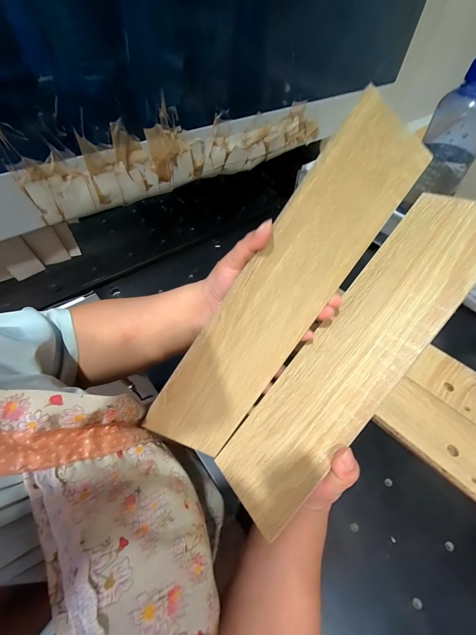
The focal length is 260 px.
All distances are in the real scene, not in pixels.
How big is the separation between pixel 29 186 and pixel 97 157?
10.0 centimetres

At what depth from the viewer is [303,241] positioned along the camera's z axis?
0.792 feet

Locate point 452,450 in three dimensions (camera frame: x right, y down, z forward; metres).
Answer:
(0.293, 0.181, 0.350)

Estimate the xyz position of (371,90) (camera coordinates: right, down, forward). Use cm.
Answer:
(11.0, -18.8, 21.2)

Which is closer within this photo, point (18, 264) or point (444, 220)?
point (444, 220)

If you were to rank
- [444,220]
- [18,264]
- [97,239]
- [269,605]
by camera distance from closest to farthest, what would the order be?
[269,605] → [444,220] → [18,264] → [97,239]

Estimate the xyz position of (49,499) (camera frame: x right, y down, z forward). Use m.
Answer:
(-0.123, 0.119, 0.167)

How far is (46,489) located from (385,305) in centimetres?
31.4

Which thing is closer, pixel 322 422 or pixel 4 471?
pixel 4 471

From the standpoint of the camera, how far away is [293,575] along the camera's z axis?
229 mm

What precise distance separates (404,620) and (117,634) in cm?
31.4

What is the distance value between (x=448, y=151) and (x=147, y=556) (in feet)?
2.20

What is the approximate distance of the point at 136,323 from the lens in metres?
0.27

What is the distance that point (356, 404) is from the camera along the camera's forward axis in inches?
9.38

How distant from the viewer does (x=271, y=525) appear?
23.4cm

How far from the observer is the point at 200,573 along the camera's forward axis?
0.628 feet

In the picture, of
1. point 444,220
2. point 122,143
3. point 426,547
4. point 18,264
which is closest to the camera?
point 444,220

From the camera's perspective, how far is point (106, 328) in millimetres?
272

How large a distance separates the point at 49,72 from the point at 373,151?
0.81 m

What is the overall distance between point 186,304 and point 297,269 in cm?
12.0

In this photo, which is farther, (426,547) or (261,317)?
(426,547)

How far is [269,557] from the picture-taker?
24.2cm

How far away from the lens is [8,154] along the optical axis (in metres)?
0.32
